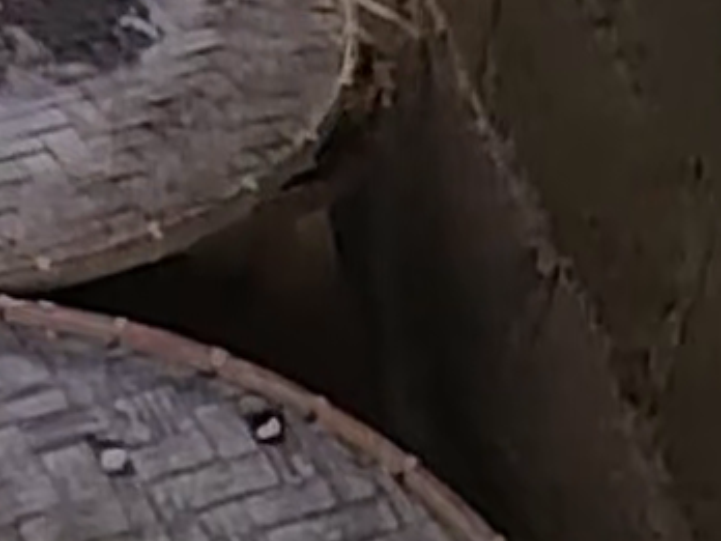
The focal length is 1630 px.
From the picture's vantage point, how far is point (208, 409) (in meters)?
0.918

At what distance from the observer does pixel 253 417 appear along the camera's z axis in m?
0.917

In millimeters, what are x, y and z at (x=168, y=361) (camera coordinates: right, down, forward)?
(-109, 52, 927)

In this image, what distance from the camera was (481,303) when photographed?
1207 millimetres

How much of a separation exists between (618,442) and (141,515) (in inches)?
13.65

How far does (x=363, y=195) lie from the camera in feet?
4.019

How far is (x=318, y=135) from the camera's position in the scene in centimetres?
112.4

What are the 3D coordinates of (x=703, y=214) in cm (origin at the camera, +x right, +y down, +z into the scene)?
(18.0, -3.0, 90.6)

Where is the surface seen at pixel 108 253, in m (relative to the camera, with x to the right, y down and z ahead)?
(-0.154, -0.010, 0.990)

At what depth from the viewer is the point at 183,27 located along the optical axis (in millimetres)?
1187

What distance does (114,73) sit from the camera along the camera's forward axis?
1.114 metres

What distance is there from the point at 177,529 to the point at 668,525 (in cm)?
31.5

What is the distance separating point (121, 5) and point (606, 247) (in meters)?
0.396

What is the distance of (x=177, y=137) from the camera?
1094mm

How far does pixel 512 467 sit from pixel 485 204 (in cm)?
20.1

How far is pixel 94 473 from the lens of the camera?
873mm
